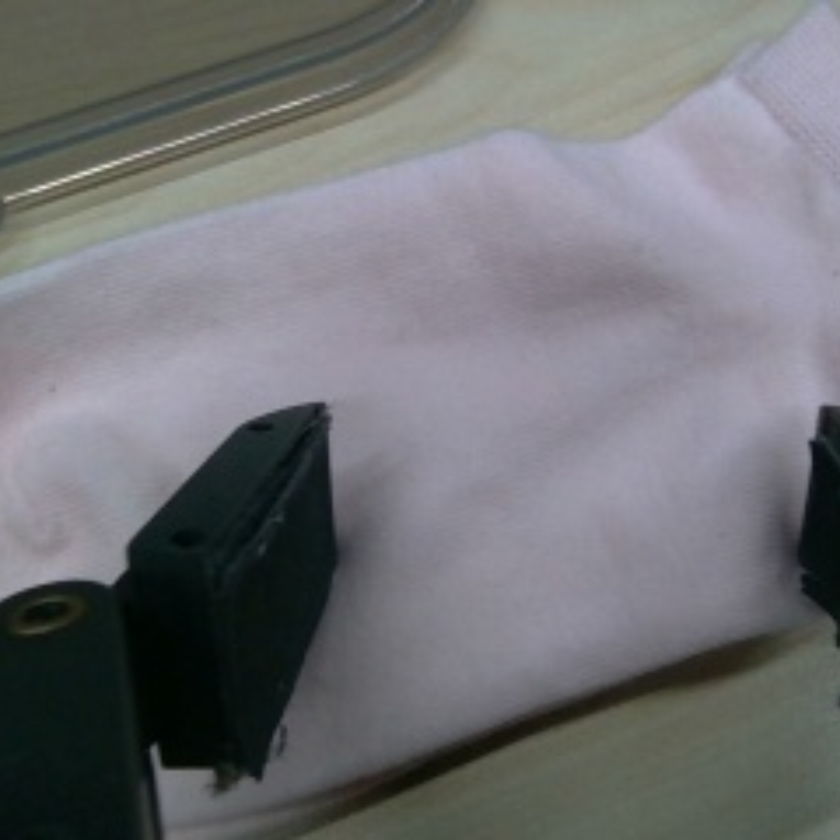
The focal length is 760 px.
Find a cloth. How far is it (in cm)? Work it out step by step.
Pixel: (572, 320)
Opposite edges: (393, 168), (532, 710)
Apparent size = √((532 − 393)² + (710 − 168)²) = 560 px
Physical size ≈ 8.3 cm
Depth = focal length × physical size / apparent size = 760 × 8.3 / 560 = 11.3 cm
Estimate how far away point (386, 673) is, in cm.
10.0
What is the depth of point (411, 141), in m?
0.133
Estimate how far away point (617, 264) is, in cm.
11.9
